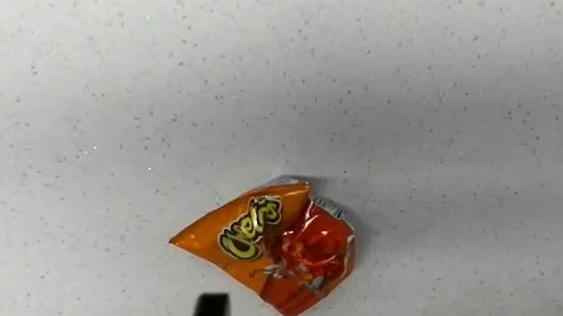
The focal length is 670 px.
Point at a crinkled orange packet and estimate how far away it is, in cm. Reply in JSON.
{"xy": [276, 237], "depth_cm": 49.6}
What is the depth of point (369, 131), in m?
0.505
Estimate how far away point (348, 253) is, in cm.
50.1
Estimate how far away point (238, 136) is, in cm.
49.8
